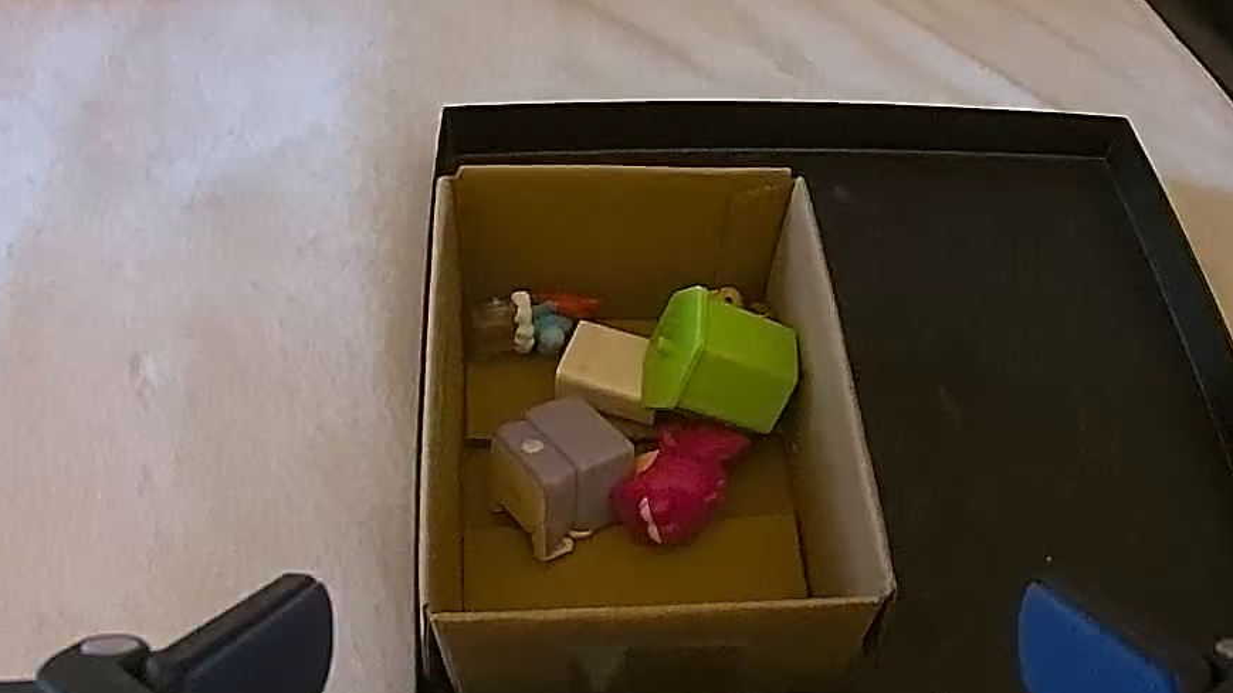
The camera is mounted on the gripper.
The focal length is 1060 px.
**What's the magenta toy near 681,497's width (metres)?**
0.035 metres wide.

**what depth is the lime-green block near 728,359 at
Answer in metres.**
0.408 metres, roughly.

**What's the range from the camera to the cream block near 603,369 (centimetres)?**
About 44.9 centimetres.

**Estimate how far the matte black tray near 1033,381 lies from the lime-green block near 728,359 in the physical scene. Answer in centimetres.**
18.9 centimetres or so.

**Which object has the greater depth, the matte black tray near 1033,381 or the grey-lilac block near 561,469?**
The matte black tray sits farther back.

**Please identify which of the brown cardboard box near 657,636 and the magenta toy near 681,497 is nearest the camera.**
The nearer one is the brown cardboard box.

